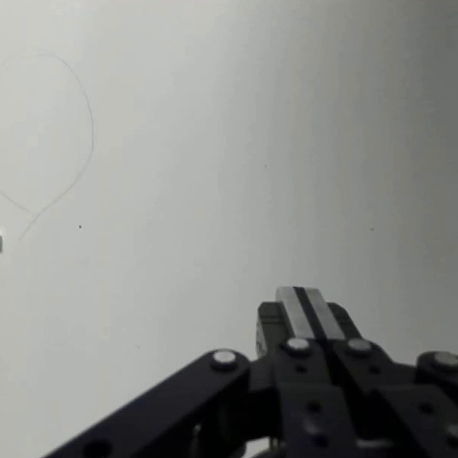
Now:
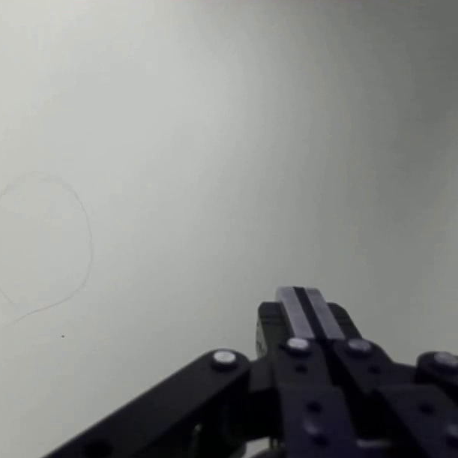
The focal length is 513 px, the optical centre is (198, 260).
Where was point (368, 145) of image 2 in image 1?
out of view
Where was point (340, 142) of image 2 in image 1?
out of view
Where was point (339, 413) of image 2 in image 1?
on the gripper
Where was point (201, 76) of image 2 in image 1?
out of view
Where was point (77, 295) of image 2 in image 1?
[84, 173]
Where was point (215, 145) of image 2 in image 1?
out of view
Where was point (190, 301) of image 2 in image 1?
[206, 134]
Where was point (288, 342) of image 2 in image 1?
on the gripper
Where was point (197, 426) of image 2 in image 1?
on the gripper
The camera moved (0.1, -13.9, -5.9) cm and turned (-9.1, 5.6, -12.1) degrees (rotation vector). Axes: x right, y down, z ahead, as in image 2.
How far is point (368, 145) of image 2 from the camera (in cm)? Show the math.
In image 1: out of view, so can't triangulate
Depth: about 28.4 cm
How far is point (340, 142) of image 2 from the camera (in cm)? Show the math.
In image 1: out of view, so can't triangulate
Depth: about 28.7 cm
